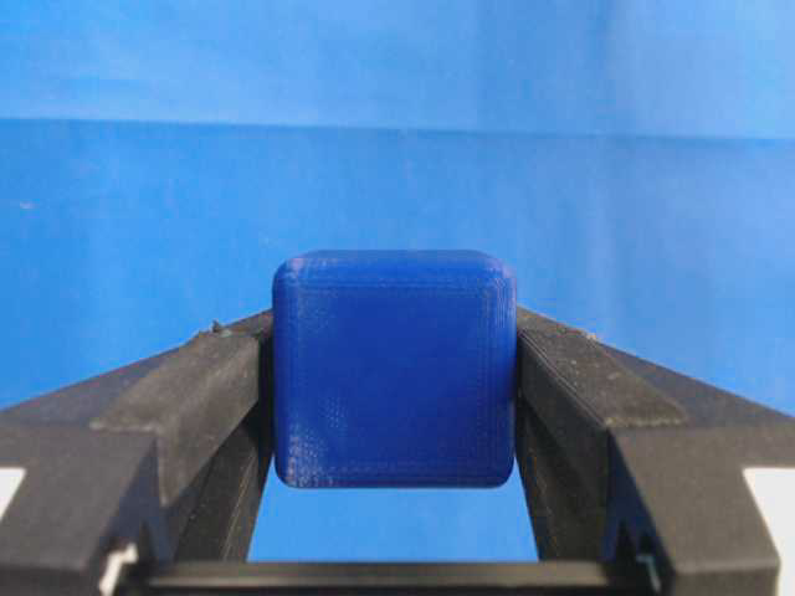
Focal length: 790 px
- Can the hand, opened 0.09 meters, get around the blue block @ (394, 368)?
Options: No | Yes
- Yes
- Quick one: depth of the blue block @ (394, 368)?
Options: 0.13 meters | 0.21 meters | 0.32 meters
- 0.13 meters
